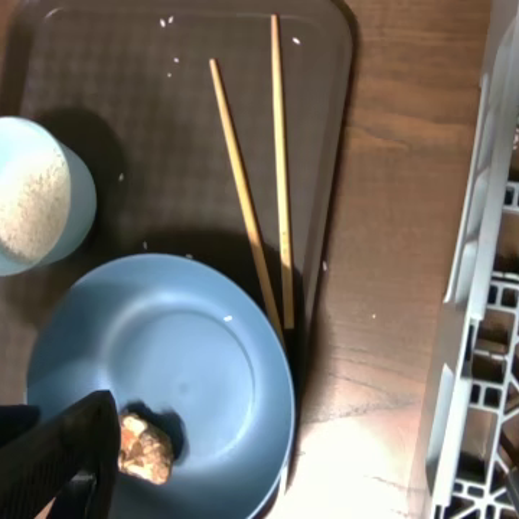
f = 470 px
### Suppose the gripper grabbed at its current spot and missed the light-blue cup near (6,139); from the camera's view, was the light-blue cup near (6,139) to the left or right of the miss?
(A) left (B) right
(A)

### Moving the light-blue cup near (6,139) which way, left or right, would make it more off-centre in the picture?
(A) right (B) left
(B)

